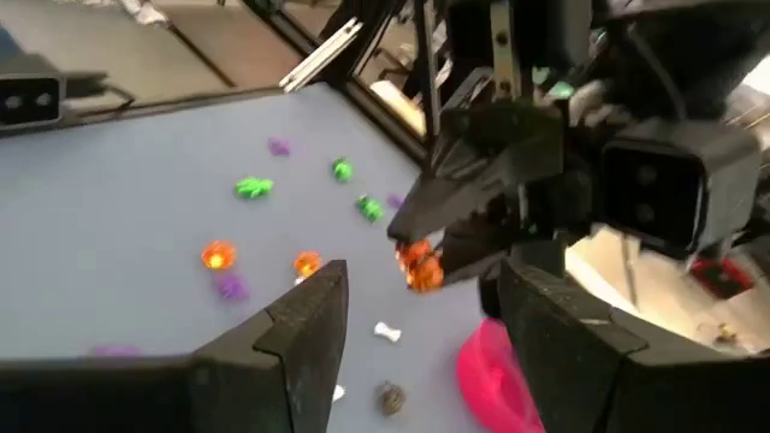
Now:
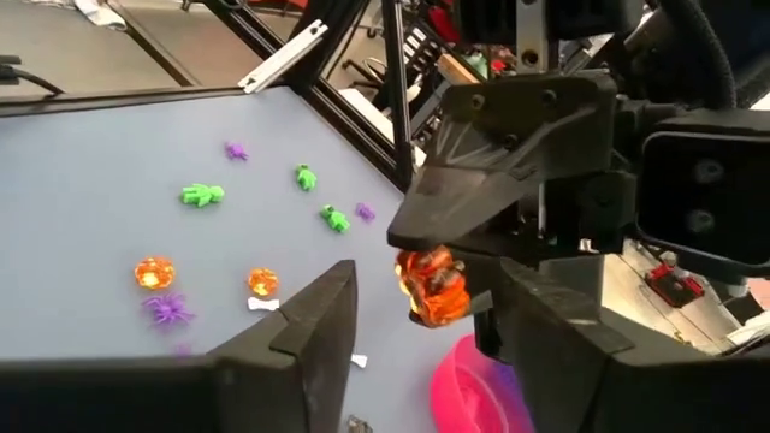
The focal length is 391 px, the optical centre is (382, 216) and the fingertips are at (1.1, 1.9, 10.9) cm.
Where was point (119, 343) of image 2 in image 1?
[194, 314]
